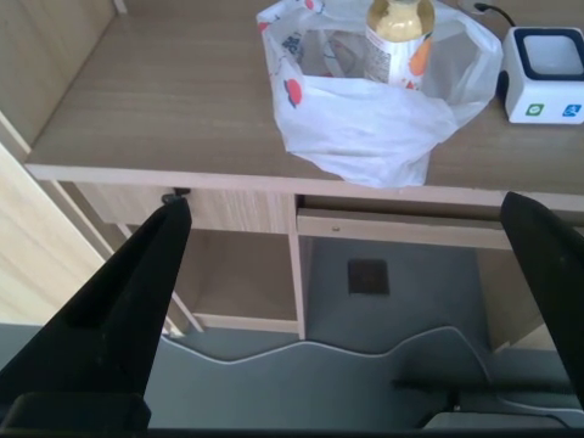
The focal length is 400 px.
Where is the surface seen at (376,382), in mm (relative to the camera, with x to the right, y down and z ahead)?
(213, 411, 1001)

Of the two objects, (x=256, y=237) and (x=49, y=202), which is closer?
(x=49, y=202)

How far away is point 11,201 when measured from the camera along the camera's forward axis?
1.865 feet

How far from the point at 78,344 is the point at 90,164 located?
45.6 cm

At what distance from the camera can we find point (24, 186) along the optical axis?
0.54 m

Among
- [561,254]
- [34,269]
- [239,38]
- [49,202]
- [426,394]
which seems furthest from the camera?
[426,394]

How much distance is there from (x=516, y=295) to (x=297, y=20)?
0.78 metres

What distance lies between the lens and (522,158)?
18.33 inches

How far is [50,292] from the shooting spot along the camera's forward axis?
0.85 m

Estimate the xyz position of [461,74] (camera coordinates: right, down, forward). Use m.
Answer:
(0.218, -0.184, 0.512)

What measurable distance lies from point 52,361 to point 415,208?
0.51 m

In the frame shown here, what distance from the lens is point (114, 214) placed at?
58.9 centimetres

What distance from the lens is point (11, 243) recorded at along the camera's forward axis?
676 millimetres

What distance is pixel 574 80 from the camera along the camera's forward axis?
18.01 inches

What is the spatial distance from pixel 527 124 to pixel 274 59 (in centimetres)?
32.3

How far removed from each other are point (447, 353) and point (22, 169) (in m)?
0.99

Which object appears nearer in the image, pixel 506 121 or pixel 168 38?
pixel 506 121

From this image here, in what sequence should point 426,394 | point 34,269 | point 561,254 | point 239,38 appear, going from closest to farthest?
1. point 561,254
2. point 239,38
3. point 34,269
4. point 426,394

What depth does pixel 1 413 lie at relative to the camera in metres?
0.07

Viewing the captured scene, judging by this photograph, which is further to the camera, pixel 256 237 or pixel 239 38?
pixel 256 237

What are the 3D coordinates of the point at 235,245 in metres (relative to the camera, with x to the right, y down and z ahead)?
(-0.150, 0.072, 1.098)

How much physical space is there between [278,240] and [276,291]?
15.1 cm

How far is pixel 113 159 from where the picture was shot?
19.08 inches
